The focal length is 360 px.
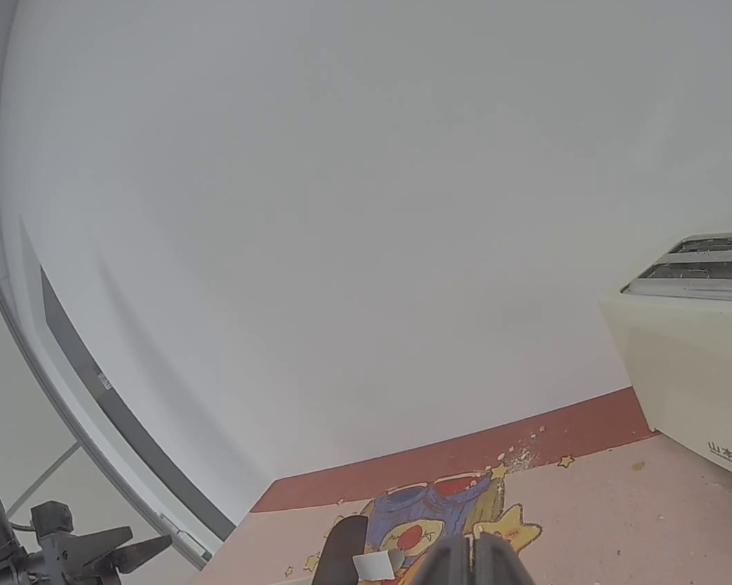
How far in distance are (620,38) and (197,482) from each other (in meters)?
1.78

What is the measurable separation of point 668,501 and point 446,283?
1.088ft

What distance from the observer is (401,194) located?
0.42 m

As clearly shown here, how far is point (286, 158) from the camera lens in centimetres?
49.3

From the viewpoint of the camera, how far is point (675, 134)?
0.24 m

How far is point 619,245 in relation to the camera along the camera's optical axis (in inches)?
11.83

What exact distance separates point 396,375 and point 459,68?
1.335 ft

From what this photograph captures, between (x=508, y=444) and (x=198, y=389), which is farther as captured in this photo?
(x=198, y=389)

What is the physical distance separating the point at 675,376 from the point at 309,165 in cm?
46.7

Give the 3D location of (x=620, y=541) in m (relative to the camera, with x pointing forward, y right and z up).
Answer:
(0.186, 0.189, -0.194)

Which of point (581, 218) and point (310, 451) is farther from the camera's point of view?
point (310, 451)

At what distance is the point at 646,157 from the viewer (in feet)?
0.85

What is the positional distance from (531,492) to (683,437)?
168 mm

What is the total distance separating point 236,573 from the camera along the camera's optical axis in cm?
55.7

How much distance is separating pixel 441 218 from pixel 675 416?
1.030ft

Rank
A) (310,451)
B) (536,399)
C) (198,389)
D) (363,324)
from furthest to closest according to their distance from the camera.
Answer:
(198,389) → (310,451) → (363,324) → (536,399)

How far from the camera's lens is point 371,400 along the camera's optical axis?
0.59 m

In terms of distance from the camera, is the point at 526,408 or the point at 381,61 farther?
the point at 526,408

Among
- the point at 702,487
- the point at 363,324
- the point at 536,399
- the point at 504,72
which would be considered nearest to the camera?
the point at 702,487

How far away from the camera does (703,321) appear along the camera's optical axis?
5.83 inches

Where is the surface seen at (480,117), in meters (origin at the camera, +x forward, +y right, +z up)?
(0.340, 0.105, 0.182)

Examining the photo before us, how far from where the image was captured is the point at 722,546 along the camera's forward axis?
4.70 inches

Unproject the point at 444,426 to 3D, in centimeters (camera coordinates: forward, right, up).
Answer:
(52.1, 11.6, -20.8)
